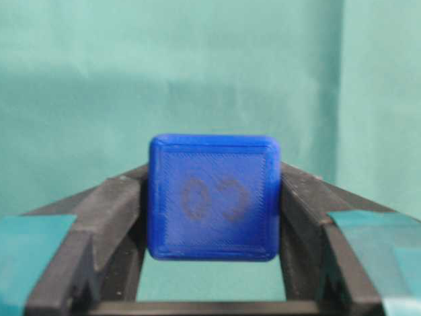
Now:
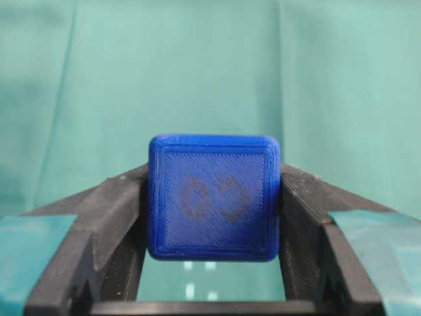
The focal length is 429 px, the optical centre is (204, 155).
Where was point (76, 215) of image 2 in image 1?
on the gripper
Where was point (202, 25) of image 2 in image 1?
out of view
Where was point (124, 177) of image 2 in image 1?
on the gripper
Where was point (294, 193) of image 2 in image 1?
on the gripper
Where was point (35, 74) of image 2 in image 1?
out of view
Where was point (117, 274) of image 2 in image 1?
on the gripper
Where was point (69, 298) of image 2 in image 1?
on the gripper
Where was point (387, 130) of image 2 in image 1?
out of view
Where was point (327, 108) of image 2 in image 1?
out of view
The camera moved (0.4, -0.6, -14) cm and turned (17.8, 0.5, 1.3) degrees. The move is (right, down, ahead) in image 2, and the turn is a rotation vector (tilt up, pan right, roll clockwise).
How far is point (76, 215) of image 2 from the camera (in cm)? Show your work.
In image 1: it moves with the camera, so can't triangulate
Depth: about 10.2 cm
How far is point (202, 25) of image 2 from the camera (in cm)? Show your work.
In image 1: out of view, so can't triangulate
Depth: about 49.2 cm
